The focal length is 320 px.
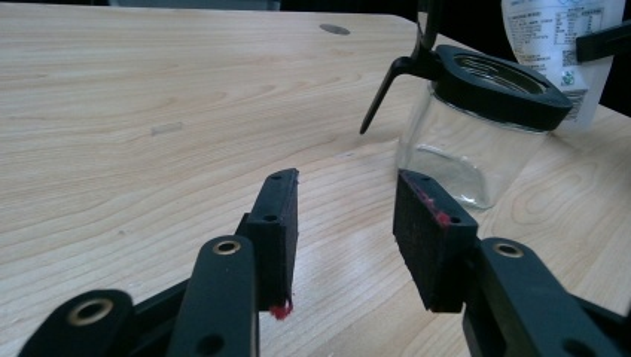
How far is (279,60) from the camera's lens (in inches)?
14.17

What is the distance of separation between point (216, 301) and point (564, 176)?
0.33 m

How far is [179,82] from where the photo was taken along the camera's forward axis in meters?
0.28

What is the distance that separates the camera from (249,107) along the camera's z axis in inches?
10.48

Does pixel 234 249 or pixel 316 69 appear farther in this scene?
pixel 316 69

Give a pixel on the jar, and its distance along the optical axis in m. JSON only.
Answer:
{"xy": [476, 118], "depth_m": 0.180}

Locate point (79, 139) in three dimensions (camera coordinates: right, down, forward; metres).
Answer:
(-0.146, -0.025, 0.197)

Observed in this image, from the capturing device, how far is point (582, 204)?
25.4cm

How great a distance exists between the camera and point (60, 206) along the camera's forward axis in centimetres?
15.8

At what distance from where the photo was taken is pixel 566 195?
10.25 inches

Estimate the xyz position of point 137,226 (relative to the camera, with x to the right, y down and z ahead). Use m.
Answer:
(-0.088, 0.024, 0.158)

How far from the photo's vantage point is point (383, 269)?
16.8cm

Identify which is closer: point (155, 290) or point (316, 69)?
point (155, 290)

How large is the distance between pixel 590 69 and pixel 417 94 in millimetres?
155

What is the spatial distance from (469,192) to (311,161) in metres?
0.11

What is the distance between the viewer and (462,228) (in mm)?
71

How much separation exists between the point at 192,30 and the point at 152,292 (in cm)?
33.7

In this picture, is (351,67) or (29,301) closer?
(29,301)
